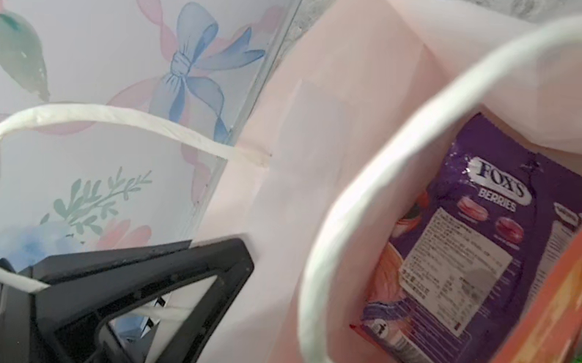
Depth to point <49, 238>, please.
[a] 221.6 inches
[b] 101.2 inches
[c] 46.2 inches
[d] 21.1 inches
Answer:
[d]
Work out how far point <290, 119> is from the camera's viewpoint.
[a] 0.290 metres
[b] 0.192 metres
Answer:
[b]
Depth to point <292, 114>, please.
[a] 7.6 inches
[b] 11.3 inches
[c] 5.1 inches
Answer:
[a]
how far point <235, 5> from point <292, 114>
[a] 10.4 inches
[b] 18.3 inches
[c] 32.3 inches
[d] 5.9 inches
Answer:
[b]
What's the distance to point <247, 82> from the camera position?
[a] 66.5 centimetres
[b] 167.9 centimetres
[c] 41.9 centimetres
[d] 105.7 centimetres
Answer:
[a]
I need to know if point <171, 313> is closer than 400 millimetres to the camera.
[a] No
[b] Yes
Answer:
[b]
